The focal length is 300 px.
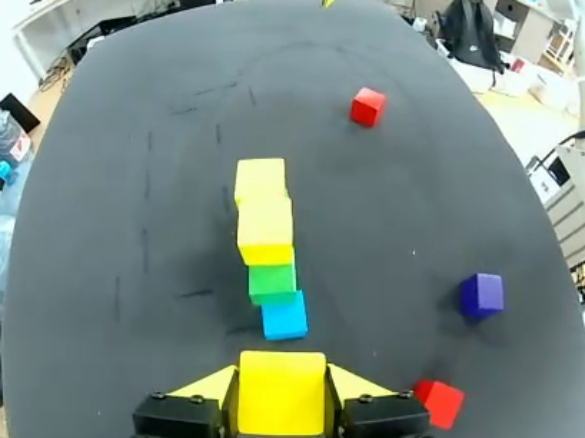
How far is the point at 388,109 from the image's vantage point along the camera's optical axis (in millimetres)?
351

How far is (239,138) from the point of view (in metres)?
0.32

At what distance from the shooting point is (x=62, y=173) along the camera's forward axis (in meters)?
0.31

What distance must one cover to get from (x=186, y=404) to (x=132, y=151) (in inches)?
12.87

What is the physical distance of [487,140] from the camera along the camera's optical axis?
0.34 meters

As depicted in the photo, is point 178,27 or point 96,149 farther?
point 178,27

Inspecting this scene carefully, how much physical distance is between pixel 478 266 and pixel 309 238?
16.9 cm

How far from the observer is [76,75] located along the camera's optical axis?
44.0 cm

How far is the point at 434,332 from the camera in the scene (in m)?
0.22

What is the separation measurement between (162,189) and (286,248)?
0.611 feet

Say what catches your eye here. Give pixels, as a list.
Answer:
- yellow cube [281,392]

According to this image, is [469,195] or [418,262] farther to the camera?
[469,195]

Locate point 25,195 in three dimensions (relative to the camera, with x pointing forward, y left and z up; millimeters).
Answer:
(299, 373, 48)

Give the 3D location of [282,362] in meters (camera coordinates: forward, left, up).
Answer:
(0.107, 0.004, -0.055)

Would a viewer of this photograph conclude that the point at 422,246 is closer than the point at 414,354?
No

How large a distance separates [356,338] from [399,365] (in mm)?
43

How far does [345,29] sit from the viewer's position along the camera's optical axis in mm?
463

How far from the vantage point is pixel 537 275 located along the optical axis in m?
0.25
